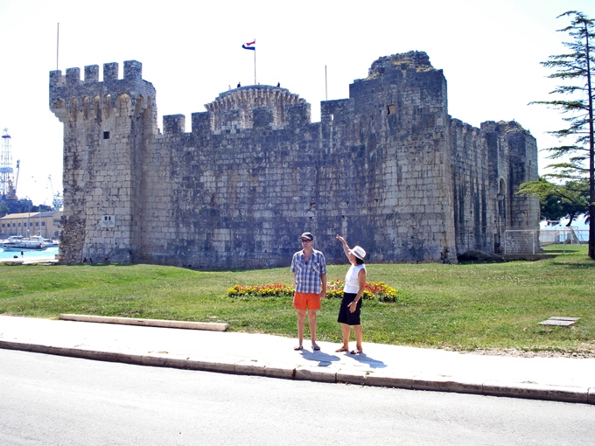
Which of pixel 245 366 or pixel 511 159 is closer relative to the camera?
pixel 245 366

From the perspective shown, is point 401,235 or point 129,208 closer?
point 401,235

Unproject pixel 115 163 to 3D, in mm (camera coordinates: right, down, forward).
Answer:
(-8705, -2818, 28859)

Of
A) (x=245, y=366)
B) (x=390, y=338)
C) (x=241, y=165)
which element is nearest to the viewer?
(x=245, y=366)

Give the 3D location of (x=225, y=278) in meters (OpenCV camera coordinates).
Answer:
(-2.41, 1.85, 20.16)

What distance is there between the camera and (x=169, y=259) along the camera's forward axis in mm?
28734

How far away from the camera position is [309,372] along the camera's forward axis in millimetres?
7988

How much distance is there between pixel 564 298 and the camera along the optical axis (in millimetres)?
13062

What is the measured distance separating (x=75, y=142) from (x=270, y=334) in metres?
22.6

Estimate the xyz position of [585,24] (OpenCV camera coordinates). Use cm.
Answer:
(1101, -757, 2309)

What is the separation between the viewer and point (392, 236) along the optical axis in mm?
23234

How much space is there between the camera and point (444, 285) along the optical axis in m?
16.1

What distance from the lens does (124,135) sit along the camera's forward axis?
28.7 metres

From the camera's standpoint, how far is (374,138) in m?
23.9

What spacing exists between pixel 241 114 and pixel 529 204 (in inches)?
690

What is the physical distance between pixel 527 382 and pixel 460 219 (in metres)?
19.5

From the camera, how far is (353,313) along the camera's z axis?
8.94m

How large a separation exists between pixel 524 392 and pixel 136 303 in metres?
9.96

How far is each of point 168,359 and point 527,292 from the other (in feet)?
29.3

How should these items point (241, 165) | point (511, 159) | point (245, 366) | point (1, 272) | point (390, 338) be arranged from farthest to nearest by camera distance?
point (511, 159)
point (241, 165)
point (1, 272)
point (390, 338)
point (245, 366)

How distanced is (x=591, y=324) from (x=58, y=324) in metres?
10.1

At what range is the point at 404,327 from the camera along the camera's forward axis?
35.3 ft

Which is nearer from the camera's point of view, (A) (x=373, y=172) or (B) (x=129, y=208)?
(A) (x=373, y=172)
